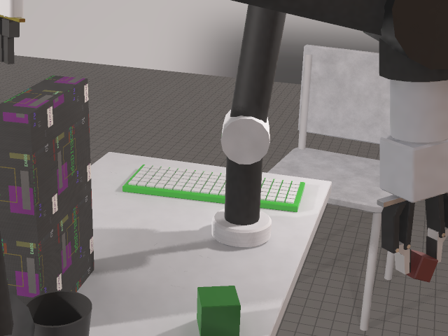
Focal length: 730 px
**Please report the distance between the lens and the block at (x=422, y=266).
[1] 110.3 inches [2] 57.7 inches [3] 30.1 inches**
[3]

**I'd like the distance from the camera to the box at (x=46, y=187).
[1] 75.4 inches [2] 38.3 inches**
[2]

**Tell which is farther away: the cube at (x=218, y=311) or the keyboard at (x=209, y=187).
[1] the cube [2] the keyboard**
[2]

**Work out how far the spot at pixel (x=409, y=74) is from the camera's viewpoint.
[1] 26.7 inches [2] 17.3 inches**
[1]

